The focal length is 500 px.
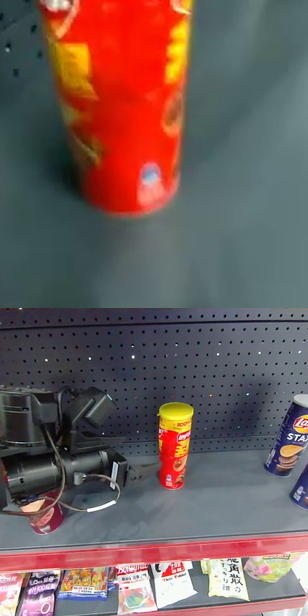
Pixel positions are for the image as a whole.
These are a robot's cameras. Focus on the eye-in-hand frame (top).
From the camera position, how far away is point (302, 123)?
355mm

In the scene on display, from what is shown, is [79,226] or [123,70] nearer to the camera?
[123,70]

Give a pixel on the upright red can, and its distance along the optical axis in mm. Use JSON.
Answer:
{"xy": [117, 81], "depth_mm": 225}

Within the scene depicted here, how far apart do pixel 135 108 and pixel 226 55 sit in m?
0.190

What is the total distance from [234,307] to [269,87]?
0.181m

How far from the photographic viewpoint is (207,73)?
39.5 centimetres

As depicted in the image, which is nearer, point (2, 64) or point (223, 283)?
point (223, 283)

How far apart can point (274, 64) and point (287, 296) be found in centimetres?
19.7

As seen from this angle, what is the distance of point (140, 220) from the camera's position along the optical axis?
30.9 cm

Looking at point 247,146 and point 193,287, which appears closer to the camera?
point 193,287

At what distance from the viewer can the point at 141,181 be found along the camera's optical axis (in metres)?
0.287

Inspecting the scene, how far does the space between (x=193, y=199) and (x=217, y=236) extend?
3.1 cm

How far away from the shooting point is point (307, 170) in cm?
32.7

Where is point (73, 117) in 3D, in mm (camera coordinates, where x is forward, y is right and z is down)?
(256, -41, -18)

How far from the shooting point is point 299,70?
15.44 inches

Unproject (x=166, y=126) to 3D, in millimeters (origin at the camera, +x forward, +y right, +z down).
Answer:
(260, 6, -14)

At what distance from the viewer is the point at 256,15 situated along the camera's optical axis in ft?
1.445

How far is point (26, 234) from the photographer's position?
30.6 centimetres
